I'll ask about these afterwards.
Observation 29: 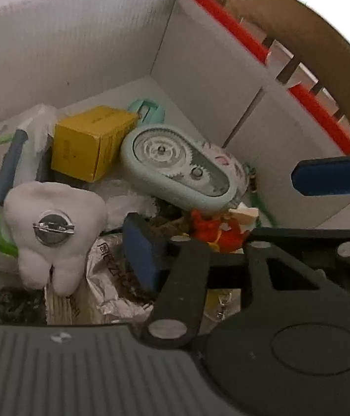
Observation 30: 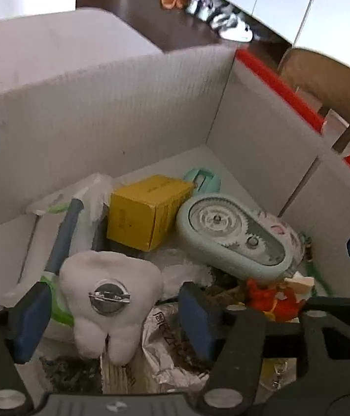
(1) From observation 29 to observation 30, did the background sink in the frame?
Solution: Yes
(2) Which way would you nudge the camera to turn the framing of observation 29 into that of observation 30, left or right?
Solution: Left
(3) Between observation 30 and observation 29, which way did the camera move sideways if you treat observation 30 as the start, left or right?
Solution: Right
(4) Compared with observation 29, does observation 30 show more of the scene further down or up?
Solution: Up
